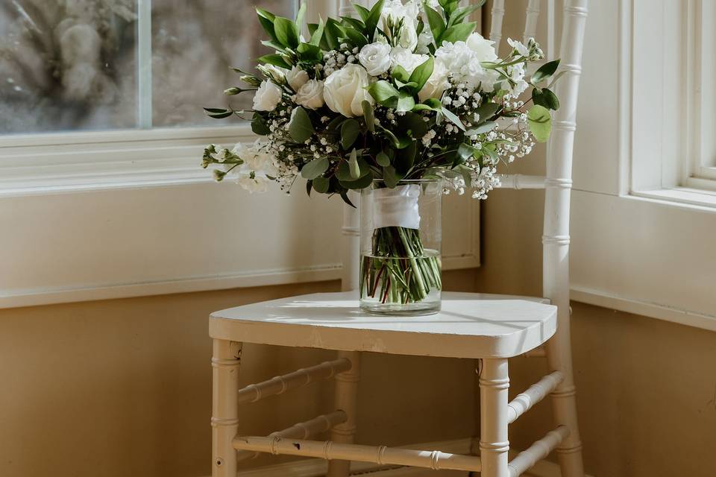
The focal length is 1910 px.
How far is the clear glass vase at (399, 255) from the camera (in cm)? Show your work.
Opposite edges: (400, 182), (400, 314)
Real span ≈ 17.0 cm
Apparent span = 314 − 182 = 132 px
Depth = focal length × real span / apparent span = 1910 × 17.0 / 132 = 246.0 cm
